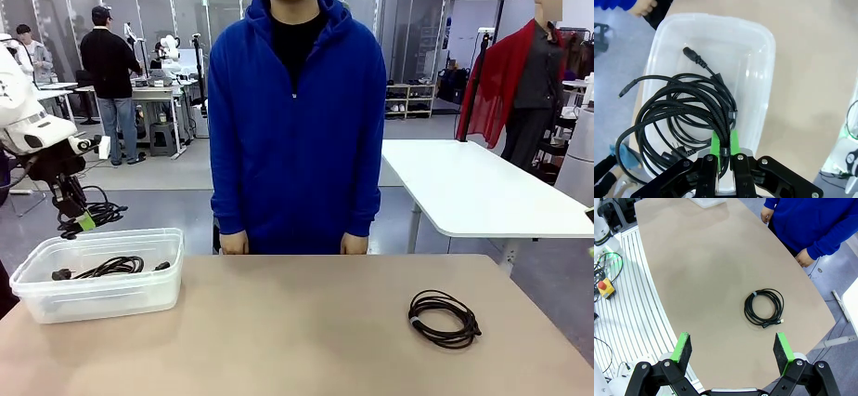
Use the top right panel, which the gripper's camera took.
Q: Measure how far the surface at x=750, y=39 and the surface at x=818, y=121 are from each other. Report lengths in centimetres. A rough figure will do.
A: ~30cm
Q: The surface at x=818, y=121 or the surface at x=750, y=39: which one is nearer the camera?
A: the surface at x=750, y=39
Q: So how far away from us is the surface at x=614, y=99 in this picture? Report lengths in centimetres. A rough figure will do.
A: ~126cm
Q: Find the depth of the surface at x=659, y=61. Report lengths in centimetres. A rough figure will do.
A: ~26cm
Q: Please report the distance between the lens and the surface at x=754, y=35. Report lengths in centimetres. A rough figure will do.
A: ~25cm
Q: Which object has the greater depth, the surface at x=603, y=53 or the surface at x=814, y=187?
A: the surface at x=603, y=53
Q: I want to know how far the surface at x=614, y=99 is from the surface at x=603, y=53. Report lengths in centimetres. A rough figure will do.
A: ~55cm
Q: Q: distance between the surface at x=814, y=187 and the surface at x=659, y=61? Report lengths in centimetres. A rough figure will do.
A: ~29cm
